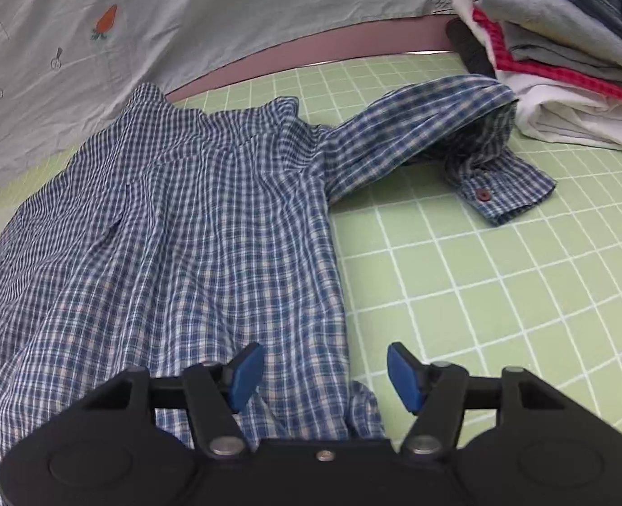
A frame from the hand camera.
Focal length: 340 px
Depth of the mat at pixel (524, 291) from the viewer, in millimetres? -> About 213 mm
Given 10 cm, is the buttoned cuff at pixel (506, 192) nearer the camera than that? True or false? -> False
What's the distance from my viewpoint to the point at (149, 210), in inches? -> About 11.8 in
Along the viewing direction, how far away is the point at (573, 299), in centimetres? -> About 19.9 cm
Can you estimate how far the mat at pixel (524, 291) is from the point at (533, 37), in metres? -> About 0.304 m
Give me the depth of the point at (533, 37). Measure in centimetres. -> About 26.6 cm
